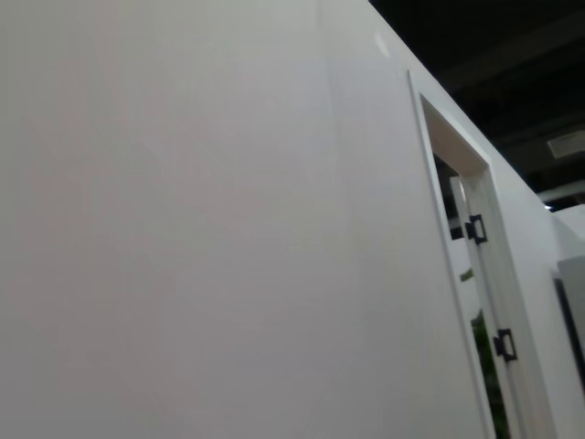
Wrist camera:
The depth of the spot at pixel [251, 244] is 0.79 meters.
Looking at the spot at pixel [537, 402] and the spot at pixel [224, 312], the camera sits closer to the spot at pixel [224, 312].
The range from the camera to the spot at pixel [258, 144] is 0.88 meters.
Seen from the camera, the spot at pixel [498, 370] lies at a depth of 2.18 meters.
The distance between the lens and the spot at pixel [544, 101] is 6.33 meters.
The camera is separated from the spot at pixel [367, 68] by 1.44 meters.
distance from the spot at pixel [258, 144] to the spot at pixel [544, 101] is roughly 6.32 meters
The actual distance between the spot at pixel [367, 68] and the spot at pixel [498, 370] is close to 1.37 meters.
